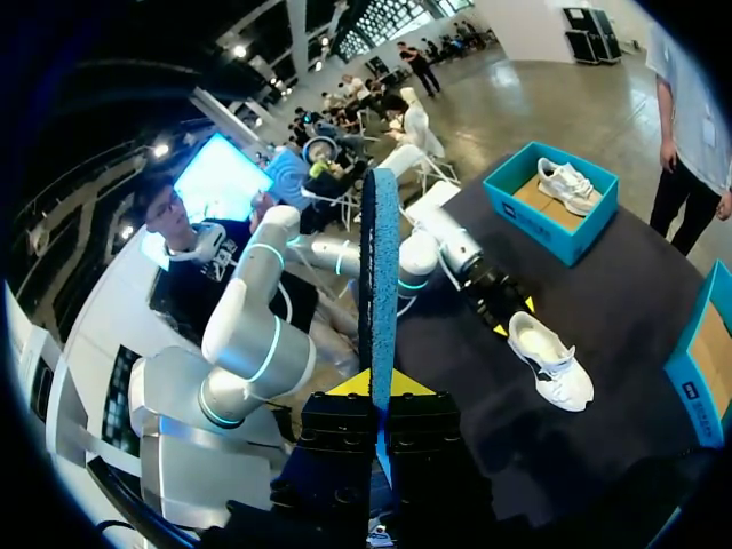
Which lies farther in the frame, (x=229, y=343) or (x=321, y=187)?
(x=321, y=187)

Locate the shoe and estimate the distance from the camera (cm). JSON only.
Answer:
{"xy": [551, 360], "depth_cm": 40.8}

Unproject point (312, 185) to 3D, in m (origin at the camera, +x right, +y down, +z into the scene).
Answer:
(-0.775, -1.066, 2.465)

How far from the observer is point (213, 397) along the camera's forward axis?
1.138 feet

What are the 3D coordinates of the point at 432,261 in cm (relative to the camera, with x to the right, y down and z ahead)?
(12.1, -4.8, 56.4)

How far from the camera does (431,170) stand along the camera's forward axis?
215.3 centimetres

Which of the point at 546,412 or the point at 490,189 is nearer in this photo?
the point at 546,412

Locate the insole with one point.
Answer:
[378, 276]

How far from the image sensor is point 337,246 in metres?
0.632

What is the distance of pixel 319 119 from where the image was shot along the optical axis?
8.950 feet

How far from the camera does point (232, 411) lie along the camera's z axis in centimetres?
35.1

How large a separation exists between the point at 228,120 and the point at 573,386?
750.1 cm

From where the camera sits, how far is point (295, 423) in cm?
185.5

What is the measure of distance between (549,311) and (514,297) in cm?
13.0

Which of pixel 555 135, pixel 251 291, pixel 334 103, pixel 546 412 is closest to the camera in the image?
pixel 251 291

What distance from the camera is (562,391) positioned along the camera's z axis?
363 millimetres

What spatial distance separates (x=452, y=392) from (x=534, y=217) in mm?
526

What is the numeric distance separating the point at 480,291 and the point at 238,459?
63.0 cm

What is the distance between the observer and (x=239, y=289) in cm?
33.9
